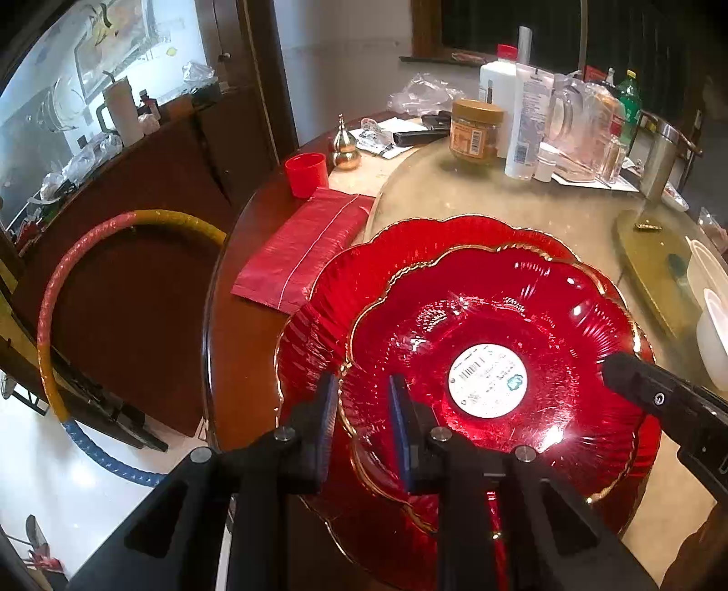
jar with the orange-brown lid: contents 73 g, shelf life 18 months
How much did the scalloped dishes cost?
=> Can't tell from the photo
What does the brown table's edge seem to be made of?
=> Dark, polished wood
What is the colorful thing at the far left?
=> It is a hoop with pink, yellow, orange and blue sections.
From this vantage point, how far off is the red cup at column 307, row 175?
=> About 31.7 cm.
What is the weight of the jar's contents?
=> 73 g
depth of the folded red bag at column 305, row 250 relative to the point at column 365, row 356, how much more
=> About 11.1 cm.
